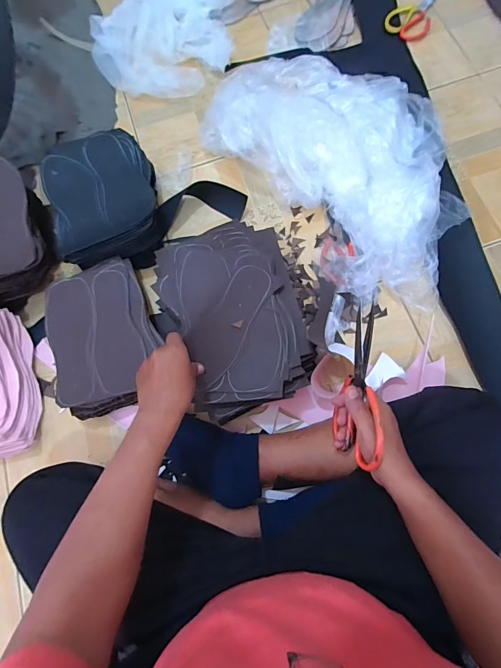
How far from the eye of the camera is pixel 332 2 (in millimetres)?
863

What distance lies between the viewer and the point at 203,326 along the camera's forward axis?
56.5 centimetres

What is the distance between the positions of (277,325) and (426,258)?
0.330 metres

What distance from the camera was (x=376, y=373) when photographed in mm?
595

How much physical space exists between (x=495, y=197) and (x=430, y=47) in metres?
0.418

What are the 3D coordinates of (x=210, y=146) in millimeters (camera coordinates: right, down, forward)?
(-84, -400, 733)

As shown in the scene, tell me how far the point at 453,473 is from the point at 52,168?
33.91 inches

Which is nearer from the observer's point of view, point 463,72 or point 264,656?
point 264,656

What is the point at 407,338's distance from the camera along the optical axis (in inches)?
25.37

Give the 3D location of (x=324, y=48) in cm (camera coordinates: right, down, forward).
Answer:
(17.7, -68.7, 82.8)

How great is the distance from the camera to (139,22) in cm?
83.9

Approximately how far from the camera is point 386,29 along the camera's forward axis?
33.13 inches

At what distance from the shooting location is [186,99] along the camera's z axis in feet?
2.704

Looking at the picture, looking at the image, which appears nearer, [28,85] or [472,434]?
[472,434]

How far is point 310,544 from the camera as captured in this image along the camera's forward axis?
47.7 centimetres

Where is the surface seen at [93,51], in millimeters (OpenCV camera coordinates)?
(-396, -710, 866)

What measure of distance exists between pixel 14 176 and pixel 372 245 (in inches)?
26.92

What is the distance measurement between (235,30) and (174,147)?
0.371 m

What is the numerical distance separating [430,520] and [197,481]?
35.1cm

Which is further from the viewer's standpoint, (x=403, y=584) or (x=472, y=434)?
(x=472, y=434)

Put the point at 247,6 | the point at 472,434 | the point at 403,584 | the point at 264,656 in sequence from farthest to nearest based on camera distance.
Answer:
the point at 247,6 > the point at 472,434 > the point at 403,584 > the point at 264,656

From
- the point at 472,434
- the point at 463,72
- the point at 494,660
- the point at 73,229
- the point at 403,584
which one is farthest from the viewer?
the point at 463,72

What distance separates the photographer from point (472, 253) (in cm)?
65.3
